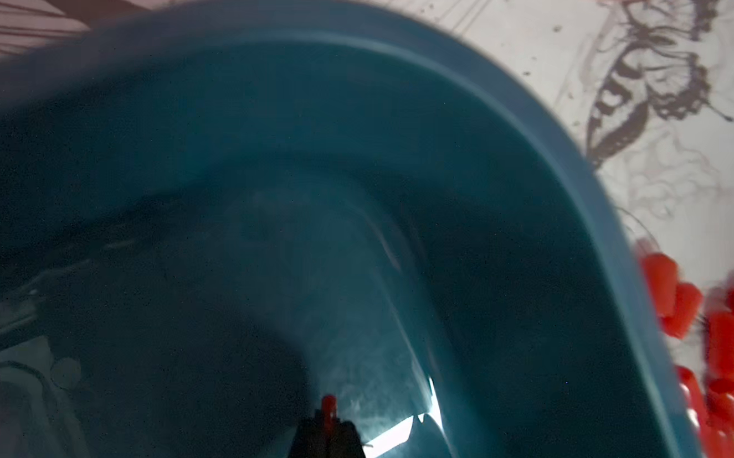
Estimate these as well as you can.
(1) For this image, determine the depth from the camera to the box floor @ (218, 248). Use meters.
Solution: Depth: 0.097m.
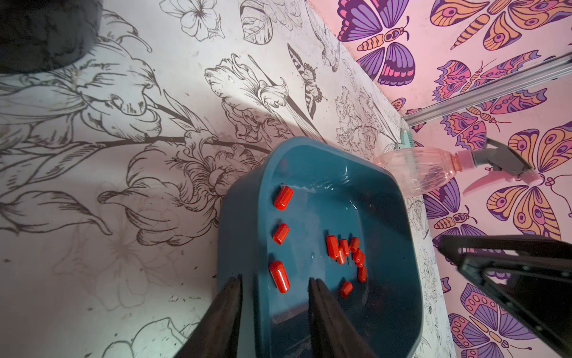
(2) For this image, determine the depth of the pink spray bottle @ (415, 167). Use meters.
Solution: Depth: 0.330m.
